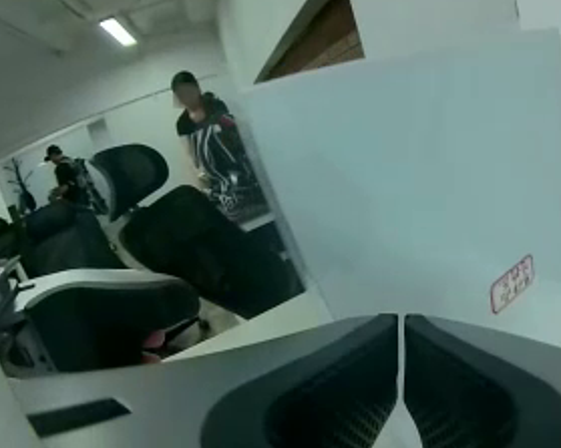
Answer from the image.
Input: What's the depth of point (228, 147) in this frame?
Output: About 144.6 cm
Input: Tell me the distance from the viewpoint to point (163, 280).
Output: About 19.1 cm
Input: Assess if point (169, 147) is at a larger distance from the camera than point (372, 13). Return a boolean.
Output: True
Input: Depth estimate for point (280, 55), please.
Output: About 182.3 cm
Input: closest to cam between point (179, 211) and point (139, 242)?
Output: Point (139, 242)
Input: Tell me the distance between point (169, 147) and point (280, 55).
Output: About 402.7 cm
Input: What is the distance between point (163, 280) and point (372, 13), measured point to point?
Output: About 55.0 cm
